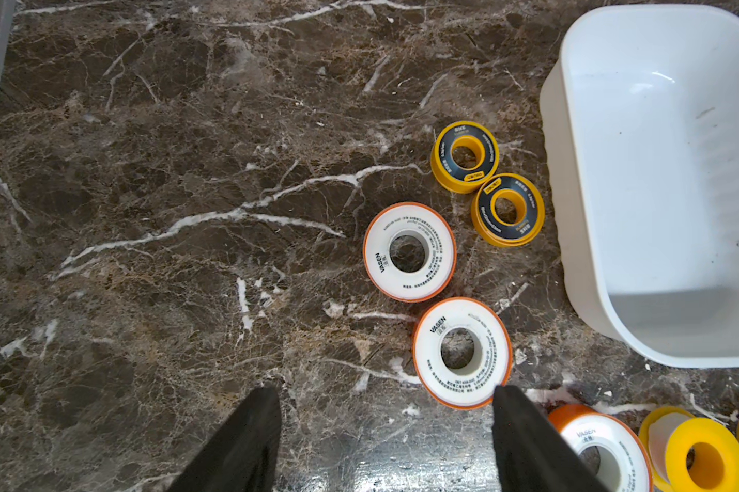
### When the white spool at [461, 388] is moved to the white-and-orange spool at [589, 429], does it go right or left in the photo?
right

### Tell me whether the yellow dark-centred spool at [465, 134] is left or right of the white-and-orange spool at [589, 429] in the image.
left

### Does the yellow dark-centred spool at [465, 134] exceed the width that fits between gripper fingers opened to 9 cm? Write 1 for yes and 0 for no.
0

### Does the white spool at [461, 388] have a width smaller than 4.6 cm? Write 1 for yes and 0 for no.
0

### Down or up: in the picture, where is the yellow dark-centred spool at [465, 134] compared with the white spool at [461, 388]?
up

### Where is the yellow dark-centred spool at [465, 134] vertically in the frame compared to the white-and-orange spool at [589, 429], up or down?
up

